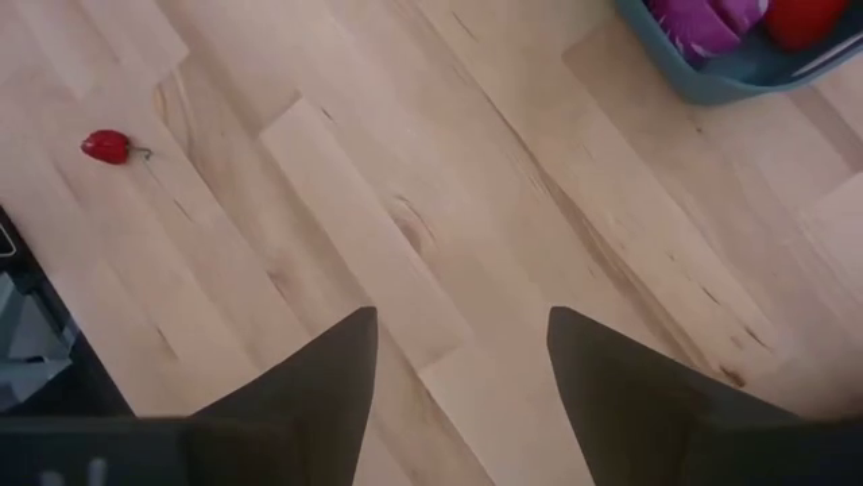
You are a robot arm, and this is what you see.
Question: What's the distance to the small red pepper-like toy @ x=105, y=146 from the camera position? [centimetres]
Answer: 29.5 cm.

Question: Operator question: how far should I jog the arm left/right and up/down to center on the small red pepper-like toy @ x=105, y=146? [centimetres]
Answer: 23.1 cm left, then 1.6 cm up.

